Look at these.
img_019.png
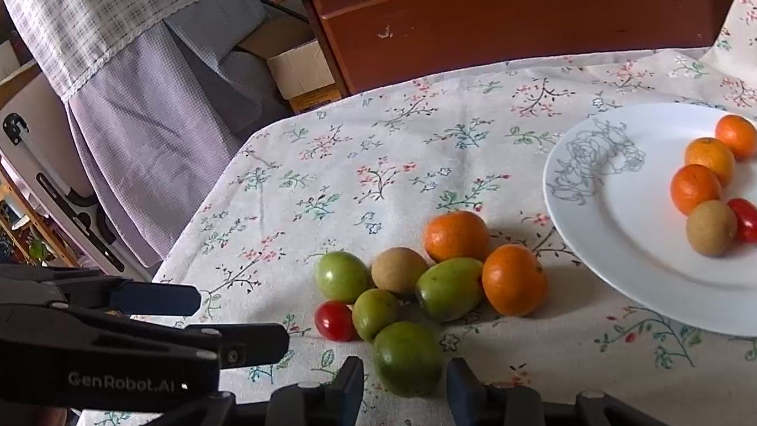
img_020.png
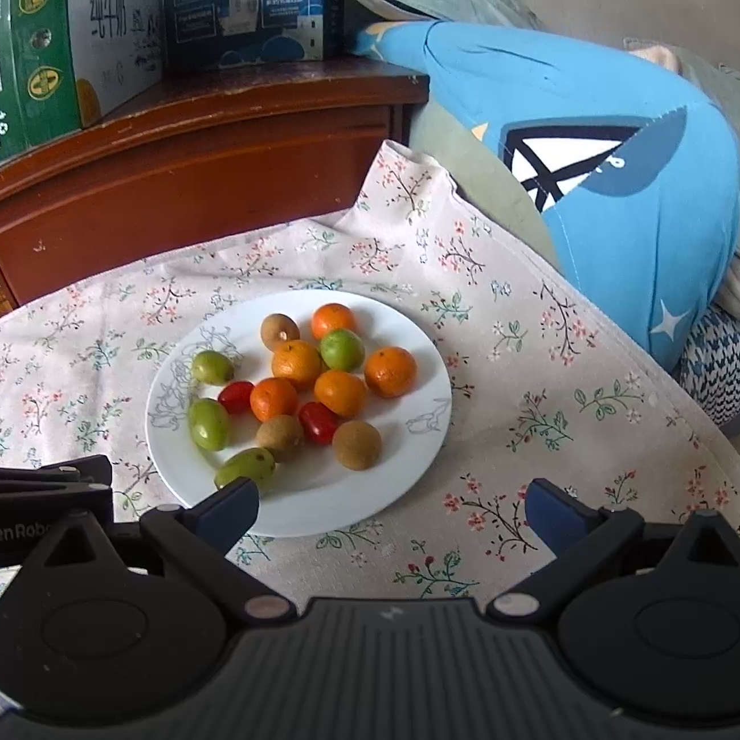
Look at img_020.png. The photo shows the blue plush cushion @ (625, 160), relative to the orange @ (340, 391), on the right.
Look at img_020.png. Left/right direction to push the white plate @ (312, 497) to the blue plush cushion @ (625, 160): right.
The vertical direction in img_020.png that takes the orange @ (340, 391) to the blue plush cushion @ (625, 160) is up.
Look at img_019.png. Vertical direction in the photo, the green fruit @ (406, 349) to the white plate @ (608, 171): up.
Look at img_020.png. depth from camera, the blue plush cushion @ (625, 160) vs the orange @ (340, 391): closer
